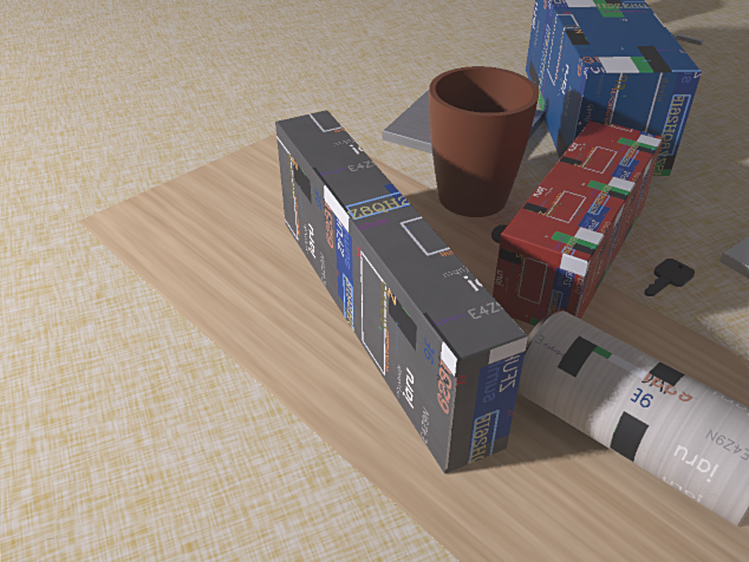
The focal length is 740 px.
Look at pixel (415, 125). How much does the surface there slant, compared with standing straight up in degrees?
90°
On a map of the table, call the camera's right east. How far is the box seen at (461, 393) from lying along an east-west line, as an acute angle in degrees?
65°
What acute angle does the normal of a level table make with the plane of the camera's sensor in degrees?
41°
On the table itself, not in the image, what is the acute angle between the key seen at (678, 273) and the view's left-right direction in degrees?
42°
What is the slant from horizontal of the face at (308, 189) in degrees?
90°
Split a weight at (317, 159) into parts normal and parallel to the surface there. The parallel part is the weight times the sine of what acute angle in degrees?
0°
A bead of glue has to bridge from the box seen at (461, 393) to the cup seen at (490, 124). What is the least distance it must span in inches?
3 inches
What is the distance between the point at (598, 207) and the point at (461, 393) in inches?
7 inches
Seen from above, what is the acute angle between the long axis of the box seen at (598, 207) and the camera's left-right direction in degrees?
59°
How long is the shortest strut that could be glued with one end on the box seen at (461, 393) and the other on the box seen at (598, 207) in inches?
2 inches
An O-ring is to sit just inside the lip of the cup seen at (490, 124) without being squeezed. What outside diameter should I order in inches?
3 inches
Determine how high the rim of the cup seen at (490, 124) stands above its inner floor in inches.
3 inches
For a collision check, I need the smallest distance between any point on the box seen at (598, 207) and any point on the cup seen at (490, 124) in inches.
1 inch
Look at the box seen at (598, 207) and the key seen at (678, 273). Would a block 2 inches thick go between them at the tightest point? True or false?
false
